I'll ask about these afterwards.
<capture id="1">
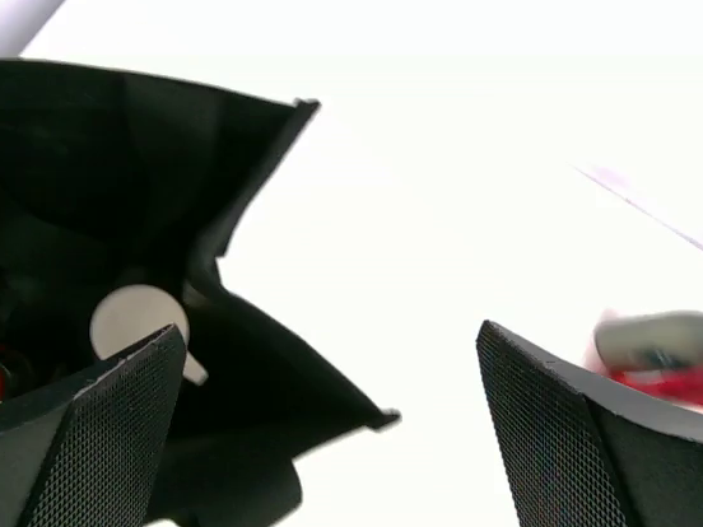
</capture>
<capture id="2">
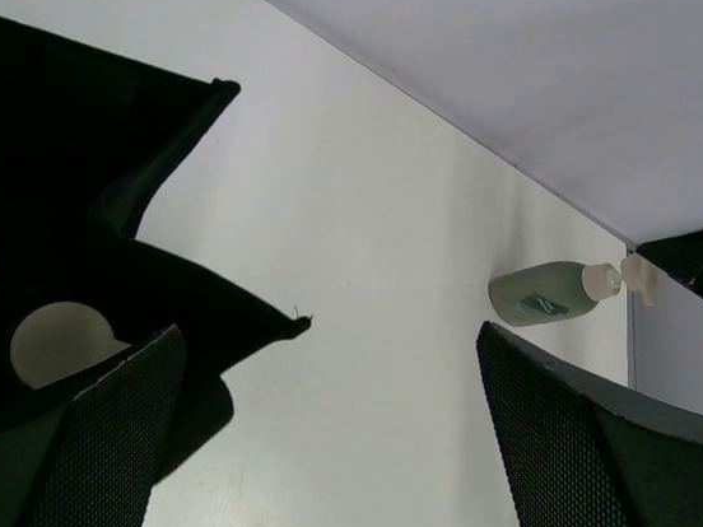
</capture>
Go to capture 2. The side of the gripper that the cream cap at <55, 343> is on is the left.
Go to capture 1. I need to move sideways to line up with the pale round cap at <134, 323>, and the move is 10.8 cm to the left.
